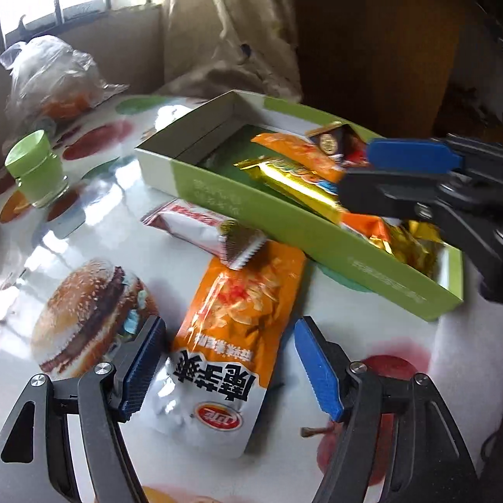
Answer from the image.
Q1. Of the two, the orange-and-white foil snack packet @ column 205, row 399 and the orange packet @ column 301, row 151, which is closest to the camera?
A) the orange packet
B) the orange-and-white foil snack packet
A1. B

Q2. Tell me how wide the orange-and-white foil snack packet @ column 205, row 399 is.
A) 5.0 cm
B) 2.3 cm
A2. A

